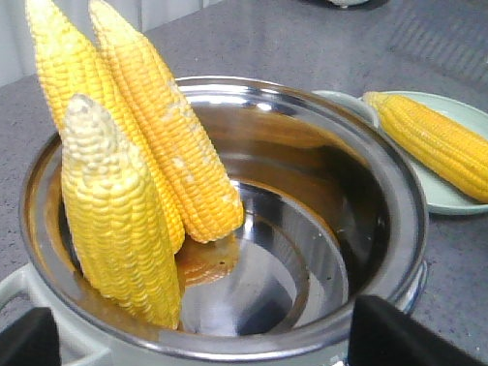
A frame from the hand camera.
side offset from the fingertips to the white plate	Right 23.8 centimeters.
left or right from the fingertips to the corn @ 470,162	Right.
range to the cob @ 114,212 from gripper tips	10.3 centimeters.
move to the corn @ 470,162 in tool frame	Right 25.6 centimeters, down 5.2 centimeters, forward 33.8 centimeters.
